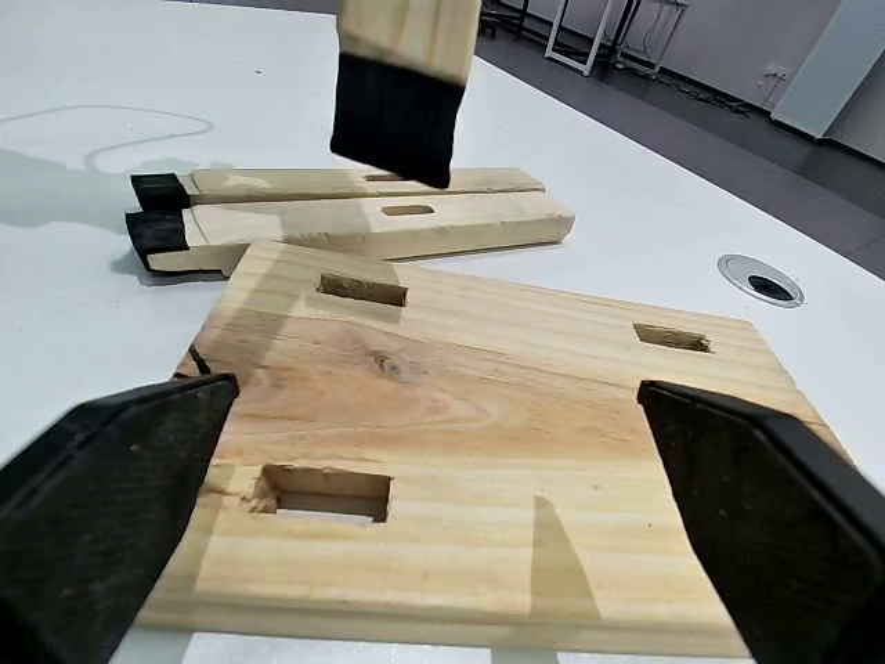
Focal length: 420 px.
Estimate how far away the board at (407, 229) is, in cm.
22.5
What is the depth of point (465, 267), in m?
0.238
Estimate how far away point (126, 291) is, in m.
0.174
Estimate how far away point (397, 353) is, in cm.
14.9
